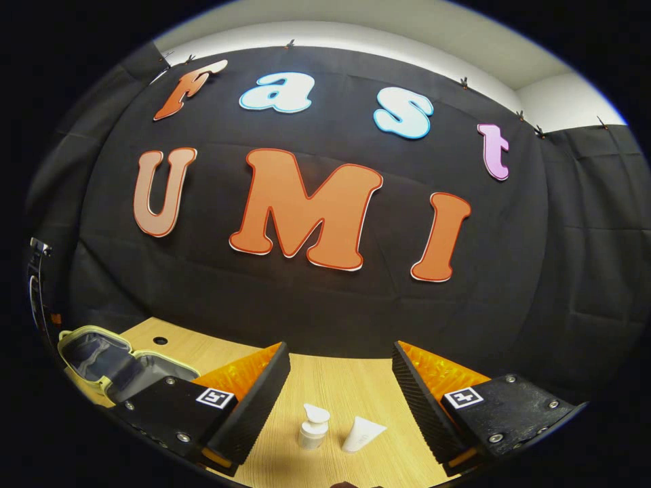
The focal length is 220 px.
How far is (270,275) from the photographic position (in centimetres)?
56.1

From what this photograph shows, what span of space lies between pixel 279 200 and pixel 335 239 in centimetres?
18.1

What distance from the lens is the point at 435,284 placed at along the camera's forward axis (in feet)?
1.99

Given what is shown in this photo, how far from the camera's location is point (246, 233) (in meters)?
0.54

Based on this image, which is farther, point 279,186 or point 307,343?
point 307,343

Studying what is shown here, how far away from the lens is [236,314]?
22.87 inches

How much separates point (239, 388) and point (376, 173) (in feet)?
1.90

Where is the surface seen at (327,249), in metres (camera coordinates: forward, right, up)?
(0.556, 0.006, -0.015)

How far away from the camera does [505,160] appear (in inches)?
23.04

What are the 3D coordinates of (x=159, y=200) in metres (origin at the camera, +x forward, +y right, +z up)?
(0.507, -0.511, 0.154)

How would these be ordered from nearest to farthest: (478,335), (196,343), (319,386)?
1. (319,386)
2. (196,343)
3. (478,335)

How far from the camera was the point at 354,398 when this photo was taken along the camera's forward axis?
44.0 cm

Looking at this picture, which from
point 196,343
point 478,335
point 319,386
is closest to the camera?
point 319,386

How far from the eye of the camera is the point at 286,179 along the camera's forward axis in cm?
52.9

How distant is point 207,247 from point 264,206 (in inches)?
8.12

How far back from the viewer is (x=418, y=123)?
21.36 inches

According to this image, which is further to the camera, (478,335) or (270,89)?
(478,335)

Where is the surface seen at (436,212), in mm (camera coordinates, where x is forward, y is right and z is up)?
(578, 326, 108)

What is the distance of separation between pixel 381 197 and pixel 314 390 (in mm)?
623

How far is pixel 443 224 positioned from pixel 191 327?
0.90m

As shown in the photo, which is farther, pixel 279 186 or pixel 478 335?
pixel 478 335

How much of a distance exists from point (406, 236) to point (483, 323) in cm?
56.5

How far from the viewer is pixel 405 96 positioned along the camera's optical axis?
53.1 centimetres
